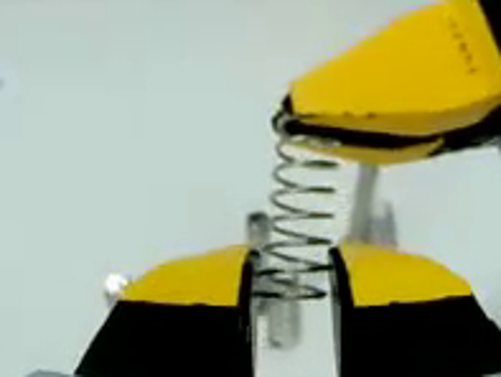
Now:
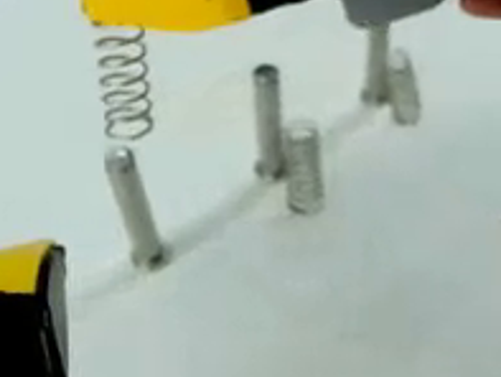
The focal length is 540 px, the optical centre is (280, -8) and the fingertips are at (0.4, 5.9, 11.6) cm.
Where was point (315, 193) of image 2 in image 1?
[293, 328]
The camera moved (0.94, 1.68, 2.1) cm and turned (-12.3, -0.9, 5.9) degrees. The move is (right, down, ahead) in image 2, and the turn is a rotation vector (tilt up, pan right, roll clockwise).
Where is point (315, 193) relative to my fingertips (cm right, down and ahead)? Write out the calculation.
In image 1: (293, 328)
Lens distortion: too large to triangulate
Depth ≈ 22.9 cm
Right of the camera ≈ 1.6 cm
Down from the camera ≈ 8.9 cm
Offset = (right, down, depth) − fingertips = (1.6, 8.9, 22.9) − (0.4, 5.9, 11.6) = (1.2, 3.0, 11.3) cm
Between the fingers? no
